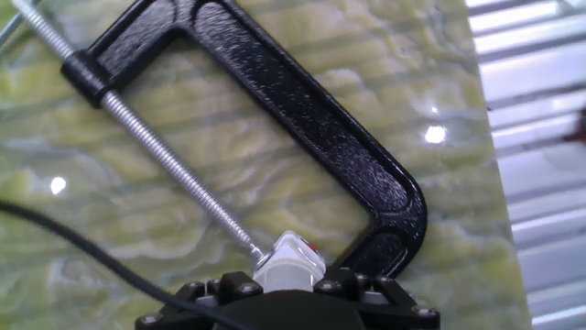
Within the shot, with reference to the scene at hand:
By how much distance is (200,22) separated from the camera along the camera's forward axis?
0.323 meters

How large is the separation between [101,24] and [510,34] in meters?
0.332

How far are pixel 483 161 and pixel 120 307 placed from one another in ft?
1.042

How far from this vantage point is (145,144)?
31.7 cm

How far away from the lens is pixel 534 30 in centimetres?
33.8

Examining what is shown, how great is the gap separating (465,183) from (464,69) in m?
0.093

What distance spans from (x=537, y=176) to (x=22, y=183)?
41.9 cm

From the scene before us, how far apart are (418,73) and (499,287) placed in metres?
0.185

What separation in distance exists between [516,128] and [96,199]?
34.6cm

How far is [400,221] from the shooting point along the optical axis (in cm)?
32.2

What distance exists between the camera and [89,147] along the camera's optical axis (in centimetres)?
33.7

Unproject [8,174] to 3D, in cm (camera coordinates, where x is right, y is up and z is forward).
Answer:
(-23.3, -1.1, 33.7)

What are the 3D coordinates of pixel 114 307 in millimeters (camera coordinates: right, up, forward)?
(-147, -118, 337)

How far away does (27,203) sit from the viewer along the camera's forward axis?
337 mm

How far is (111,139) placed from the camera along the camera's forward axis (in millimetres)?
337

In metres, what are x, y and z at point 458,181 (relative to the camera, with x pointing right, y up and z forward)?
(0.132, -0.016, 0.337)

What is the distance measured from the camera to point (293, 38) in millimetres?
336

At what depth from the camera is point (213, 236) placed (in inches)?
13.27
